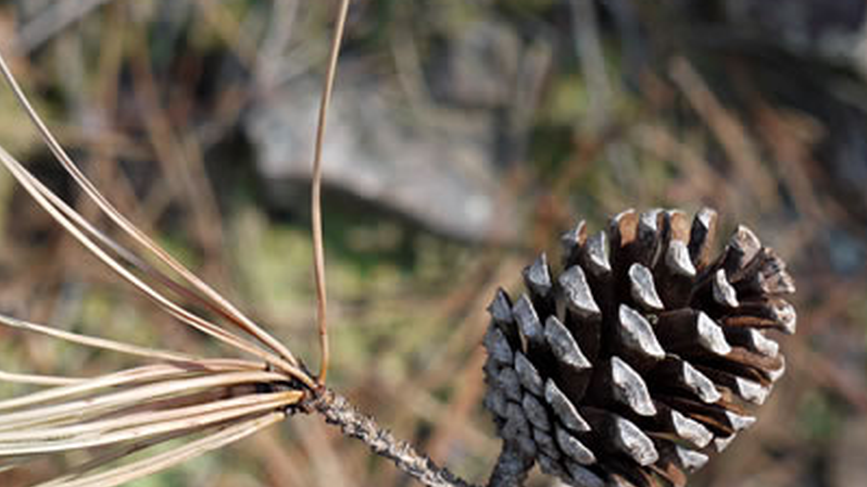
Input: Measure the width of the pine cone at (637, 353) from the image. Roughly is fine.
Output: About 5 centimetres.
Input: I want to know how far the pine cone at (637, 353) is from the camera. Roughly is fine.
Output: Somewhere near 18 centimetres.
